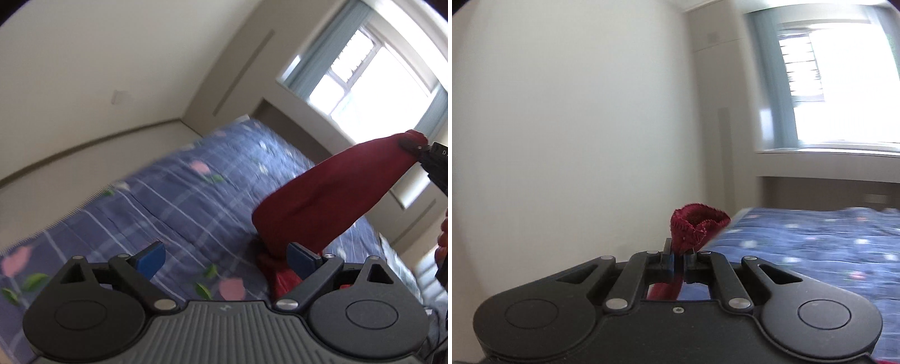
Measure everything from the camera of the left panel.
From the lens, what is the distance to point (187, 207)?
31.9 centimetres

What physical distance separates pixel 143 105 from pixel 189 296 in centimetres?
135.3

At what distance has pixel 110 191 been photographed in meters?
0.268

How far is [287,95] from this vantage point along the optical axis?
1.556 m

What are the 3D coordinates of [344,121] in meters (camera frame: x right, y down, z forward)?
(1.319, -0.810, 1.953)

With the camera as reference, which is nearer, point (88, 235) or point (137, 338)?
point (137, 338)

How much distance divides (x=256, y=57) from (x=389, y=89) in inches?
65.50

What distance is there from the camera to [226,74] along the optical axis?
1617 millimetres

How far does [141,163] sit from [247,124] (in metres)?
0.665

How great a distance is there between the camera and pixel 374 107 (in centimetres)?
177.5

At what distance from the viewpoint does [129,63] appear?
84.9 centimetres

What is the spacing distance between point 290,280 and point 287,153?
83.0 centimetres

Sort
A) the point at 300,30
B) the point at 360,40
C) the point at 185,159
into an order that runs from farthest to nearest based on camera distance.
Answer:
the point at 360,40, the point at 300,30, the point at 185,159

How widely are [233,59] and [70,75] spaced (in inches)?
54.12

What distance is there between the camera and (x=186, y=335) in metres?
0.045

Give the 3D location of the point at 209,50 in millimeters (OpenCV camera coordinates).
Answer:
(-149, -1141, 1369)

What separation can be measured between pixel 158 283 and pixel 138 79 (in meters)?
1.187

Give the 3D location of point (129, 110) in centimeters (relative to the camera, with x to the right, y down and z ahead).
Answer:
(-62.2, -53.1, 113.3)

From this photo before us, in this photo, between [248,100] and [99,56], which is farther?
[248,100]

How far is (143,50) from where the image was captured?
0.850 m

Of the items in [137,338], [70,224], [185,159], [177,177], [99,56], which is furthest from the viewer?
[99,56]

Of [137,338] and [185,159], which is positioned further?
[185,159]

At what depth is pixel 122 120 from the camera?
1.145m
